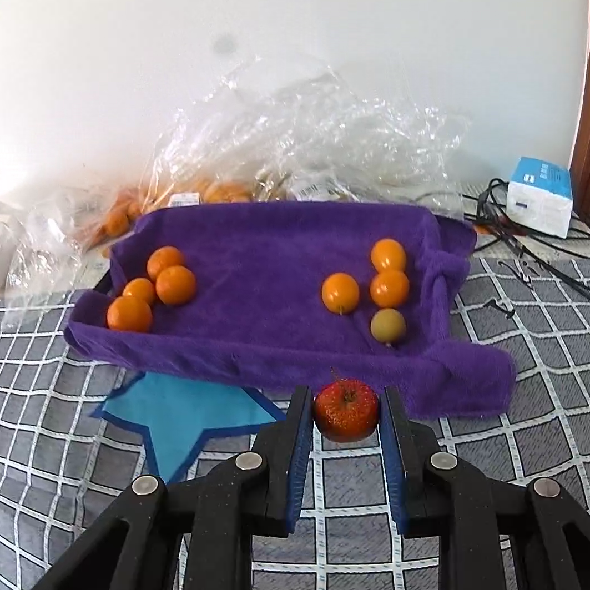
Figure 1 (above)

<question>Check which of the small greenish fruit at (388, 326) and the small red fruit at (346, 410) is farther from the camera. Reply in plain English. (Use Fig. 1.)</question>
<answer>I think the small greenish fruit.</answer>
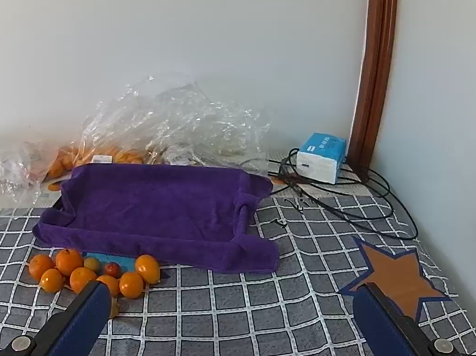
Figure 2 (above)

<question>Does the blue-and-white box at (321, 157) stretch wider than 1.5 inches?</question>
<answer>Yes.</answer>
